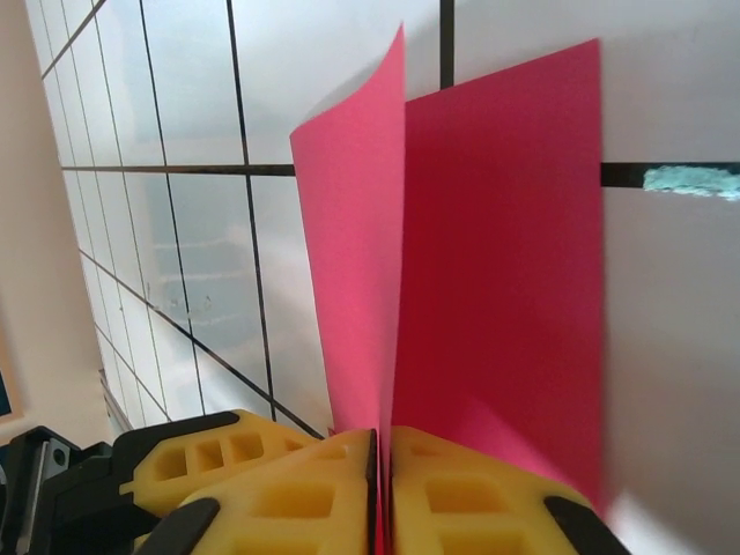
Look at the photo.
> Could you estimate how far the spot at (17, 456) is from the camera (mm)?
149 millimetres
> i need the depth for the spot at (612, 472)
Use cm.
8.6 centimetres
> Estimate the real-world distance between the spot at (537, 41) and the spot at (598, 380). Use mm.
62 millimetres
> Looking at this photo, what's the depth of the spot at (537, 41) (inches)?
3.1 inches
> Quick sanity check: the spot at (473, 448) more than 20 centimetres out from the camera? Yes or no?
No
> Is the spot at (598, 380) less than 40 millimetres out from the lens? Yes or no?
No
